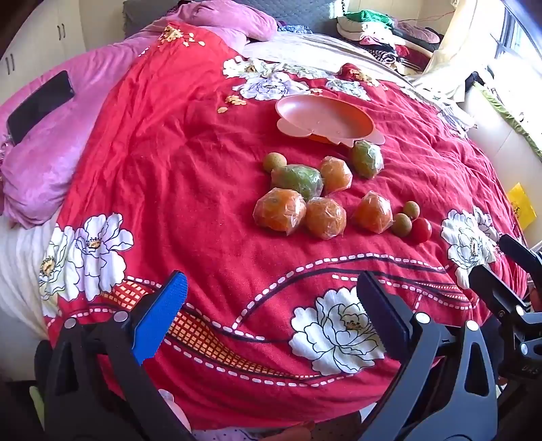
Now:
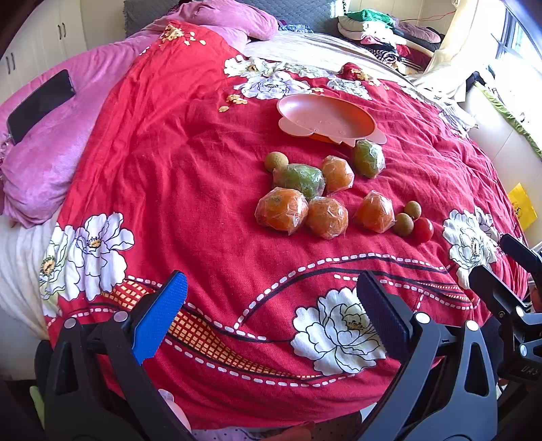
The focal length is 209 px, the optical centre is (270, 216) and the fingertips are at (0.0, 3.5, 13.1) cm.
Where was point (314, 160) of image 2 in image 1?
[312, 161]
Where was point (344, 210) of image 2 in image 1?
[342, 210]
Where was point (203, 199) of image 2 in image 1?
[201, 200]
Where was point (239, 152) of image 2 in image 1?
[237, 153]
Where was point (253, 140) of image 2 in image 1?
[251, 141]
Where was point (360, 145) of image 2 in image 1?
[358, 145]
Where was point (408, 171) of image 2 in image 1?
[406, 171]
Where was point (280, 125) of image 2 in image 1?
[279, 125]
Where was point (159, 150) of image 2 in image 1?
[158, 151]
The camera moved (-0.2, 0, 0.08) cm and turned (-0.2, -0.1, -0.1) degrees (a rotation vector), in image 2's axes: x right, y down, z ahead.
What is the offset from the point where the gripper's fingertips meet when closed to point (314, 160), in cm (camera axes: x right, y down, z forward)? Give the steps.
Same point in image 1: (312, 161)
Lens distortion: small
Without the rotation = (312, 161) rotated by (0.2, 0.1, 0.1) degrees = (313, 160)
Shift in x = 313 - 314 = -1 px, too small to triangulate
Estimated depth: about 25.2 cm
Right of the camera: about 5.6 cm
Down from the camera: about -7.0 cm
Offset = (right, down, depth) - fingertips = (5.6, -7.0, 25.2) - (0.0, 3.5, 13.1) = (5.6, -10.5, 12.1) cm
If I closed now, would that point be between the fingertips? no
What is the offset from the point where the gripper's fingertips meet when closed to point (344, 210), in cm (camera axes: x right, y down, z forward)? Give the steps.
Same point in image 1: (342, 210)
Lens distortion: small
Without the rotation = (342, 210) rotated by (0.2, 0.1, 0.1) degrees = (342, 209)
Shift in x = 342 - 344 = -2 px, too small to triangulate
Estimated depth: about 18.3 cm
Right of the camera: about 6.7 cm
Down from the camera: about -0.6 cm
Offset = (right, down, depth) - fingertips = (6.7, -0.6, 18.3) - (0.0, 3.5, 13.1) = (6.7, -4.1, 5.2) cm
If I closed now, would that point be between the fingertips? no
